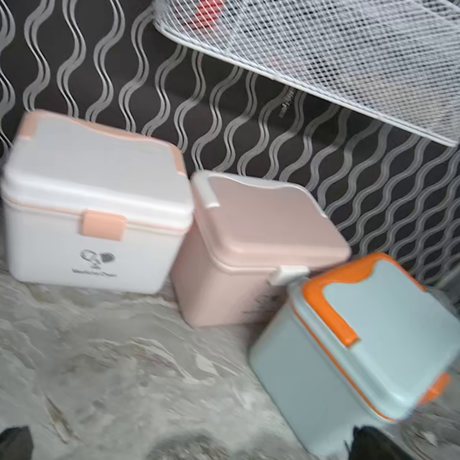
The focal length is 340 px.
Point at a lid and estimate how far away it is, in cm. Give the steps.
Pixel: (77, 167)
Endpoints: (10, 155), (188, 182)
Span in the image = √((188 - 10)² + (182 - 155)²) = 180 px
Physical span ≈ 20.6 cm
Depth = focal length · physical span / span in the image = 340 · 20.6 / 180 = 38.9 cm
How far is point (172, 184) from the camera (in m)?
0.427
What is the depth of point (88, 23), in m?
0.410
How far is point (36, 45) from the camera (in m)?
0.418
